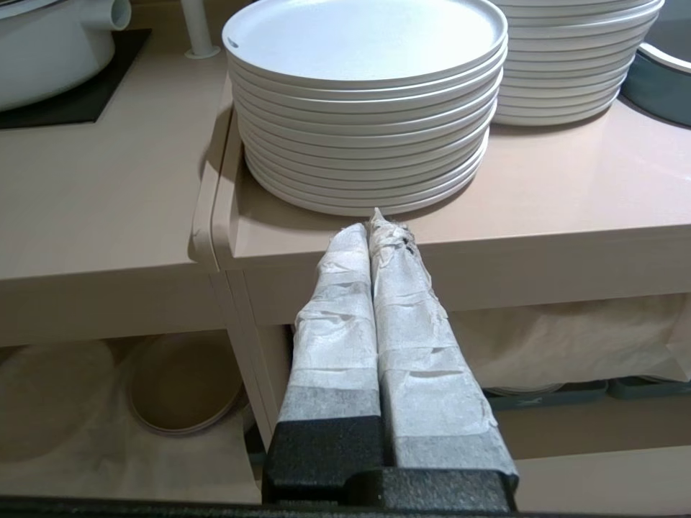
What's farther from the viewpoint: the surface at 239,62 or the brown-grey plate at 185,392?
the brown-grey plate at 185,392
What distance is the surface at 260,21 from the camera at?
16.1 in
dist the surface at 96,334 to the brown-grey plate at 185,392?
13.4 in
